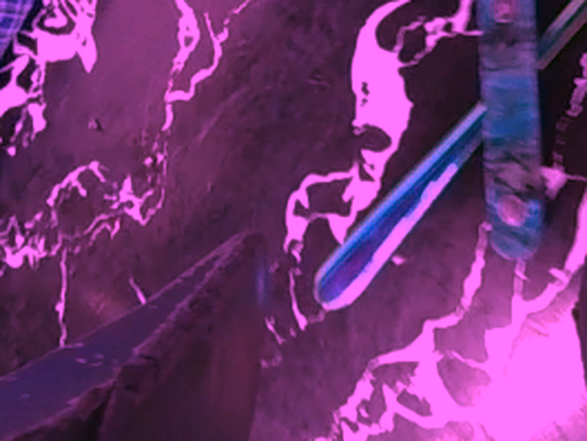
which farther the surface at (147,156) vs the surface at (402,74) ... The surface at (147,156)
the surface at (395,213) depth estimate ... 8.7 inches
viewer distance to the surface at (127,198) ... 10.0 inches
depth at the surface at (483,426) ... 8.8 inches
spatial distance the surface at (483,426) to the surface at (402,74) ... 3.6 inches
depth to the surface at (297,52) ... 8.8 inches
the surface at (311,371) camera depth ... 9.5 inches
